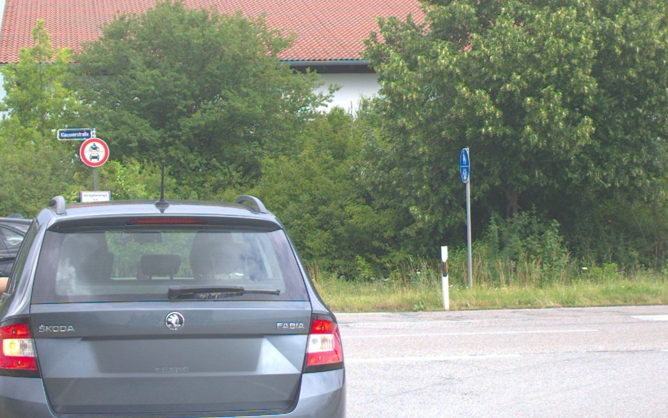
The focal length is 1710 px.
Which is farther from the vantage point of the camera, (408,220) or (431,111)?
(408,220)

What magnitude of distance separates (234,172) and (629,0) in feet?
35.8

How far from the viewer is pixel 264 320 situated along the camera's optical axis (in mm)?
7107

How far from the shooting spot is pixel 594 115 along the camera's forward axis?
114 ft

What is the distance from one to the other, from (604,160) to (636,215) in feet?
17.0

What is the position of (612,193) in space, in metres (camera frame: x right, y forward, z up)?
(6.19, 37.96, 0.34)

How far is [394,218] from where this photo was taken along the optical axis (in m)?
37.0

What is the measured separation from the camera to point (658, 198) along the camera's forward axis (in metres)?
36.7

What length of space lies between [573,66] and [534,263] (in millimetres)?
4099

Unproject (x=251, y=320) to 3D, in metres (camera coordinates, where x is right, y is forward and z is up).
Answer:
(-0.34, 7.07, -0.46)

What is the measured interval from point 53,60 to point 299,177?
8916 mm

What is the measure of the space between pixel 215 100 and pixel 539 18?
9938mm

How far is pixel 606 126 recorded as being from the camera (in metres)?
34.1

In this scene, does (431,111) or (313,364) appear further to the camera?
(431,111)

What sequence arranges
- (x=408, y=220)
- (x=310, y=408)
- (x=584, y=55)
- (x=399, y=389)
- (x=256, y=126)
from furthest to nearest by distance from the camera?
1. (x=256, y=126)
2. (x=408, y=220)
3. (x=584, y=55)
4. (x=399, y=389)
5. (x=310, y=408)

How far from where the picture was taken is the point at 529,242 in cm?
3480

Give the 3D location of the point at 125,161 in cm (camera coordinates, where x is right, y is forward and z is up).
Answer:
(-487, 3982, 110)

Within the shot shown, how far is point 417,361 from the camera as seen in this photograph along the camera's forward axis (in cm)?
1557

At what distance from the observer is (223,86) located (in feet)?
138

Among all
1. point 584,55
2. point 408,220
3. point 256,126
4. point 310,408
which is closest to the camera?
point 310,408

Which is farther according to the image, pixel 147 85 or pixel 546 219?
pixel 147 85

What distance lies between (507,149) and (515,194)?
18.8ft

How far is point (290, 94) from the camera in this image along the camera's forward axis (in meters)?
41.8
